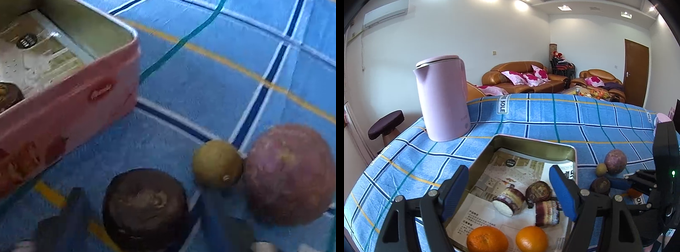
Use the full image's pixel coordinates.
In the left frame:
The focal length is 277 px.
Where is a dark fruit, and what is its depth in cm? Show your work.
Location: (145, 209)
Edges: (102, 210), (188, 210)
Apparent size = 188 - 102 = 86 px
Real size ≈ 3.6 cm
Depth = focal length * real size / apparent size = 277 * 3.6 / 86 = 11.6 cm
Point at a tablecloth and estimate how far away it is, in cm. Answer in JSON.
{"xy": [273, 16], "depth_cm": 24.6}
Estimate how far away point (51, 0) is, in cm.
19.5
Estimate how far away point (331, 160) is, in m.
0.102
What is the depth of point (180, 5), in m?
0.271
